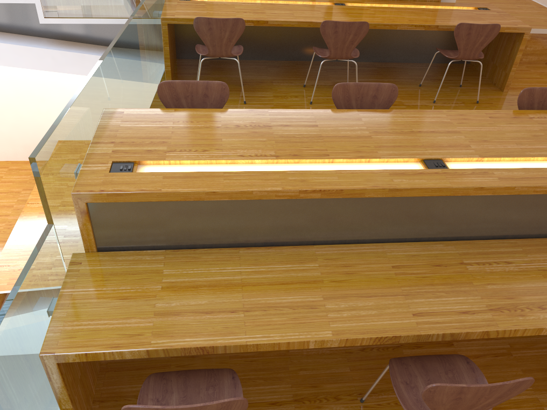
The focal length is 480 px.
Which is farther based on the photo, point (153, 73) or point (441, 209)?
point (153, 73)

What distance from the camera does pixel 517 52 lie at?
14.1ft

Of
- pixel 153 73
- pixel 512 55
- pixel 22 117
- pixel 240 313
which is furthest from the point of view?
pixel 22 117

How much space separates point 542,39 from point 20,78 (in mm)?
8005

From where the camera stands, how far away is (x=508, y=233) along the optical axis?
2302 millimetres

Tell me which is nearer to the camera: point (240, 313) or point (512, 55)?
point (240, 313)

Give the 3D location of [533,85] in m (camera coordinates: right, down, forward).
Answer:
(2.57, -1.18, 4.71)

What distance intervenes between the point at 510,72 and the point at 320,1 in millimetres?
1887

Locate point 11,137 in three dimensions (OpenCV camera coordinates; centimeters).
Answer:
(-494, -127, 901)

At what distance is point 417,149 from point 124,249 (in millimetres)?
1450

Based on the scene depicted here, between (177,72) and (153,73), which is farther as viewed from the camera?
(177,72)

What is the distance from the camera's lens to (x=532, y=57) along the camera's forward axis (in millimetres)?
5177

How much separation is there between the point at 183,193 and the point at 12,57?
3.51m

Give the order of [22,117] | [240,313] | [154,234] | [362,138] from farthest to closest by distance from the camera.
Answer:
1. [22,117]
2. [362,138]
3. [154,234]
4. [240,313]

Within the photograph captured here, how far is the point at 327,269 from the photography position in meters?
2.07

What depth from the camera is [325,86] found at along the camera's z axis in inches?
173

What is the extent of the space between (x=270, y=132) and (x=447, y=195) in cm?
89

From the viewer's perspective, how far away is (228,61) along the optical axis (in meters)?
4.75

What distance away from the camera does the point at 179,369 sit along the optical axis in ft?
7.60

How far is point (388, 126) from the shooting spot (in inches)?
98.3

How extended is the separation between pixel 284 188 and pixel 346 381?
3.38 feet

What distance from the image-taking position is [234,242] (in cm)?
215

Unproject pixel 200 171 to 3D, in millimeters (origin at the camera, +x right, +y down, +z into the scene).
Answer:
(-316, -142, 2055)
